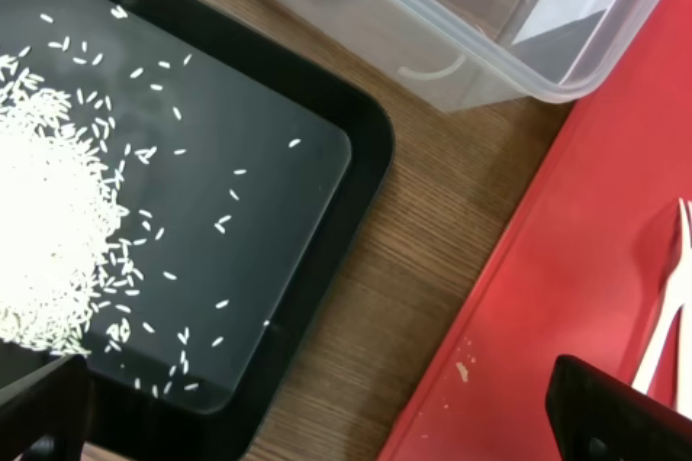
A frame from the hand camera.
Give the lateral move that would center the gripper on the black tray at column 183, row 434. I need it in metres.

The lateral shift required before the jaws line up with the black tray at column 183, row 434 is 0.067 m left.

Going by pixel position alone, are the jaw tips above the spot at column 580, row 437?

Yes.

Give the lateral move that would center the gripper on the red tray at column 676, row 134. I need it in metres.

The lateral shift required before the jaws line up with the red tray at column 676, row 134 is 0.212 m right.

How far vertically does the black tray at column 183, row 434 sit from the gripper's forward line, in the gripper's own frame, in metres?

On the wrist cam picture, the black tray at column 183, row 434 is away from where the fingers aim, vertically, by 0.123 m down.

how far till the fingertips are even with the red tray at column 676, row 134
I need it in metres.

The along-axis distance from the fingertips to the red tray at column 676, row 134 works out to 0.203 m.

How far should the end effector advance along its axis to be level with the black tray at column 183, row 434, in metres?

Looking down the gripper's axis, the fingertips are behind the black tray at column 183, row 434 by 0.085 m.

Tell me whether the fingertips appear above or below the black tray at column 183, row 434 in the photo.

The fingertips appear above the black tray at column 183, row 434 in the photo.

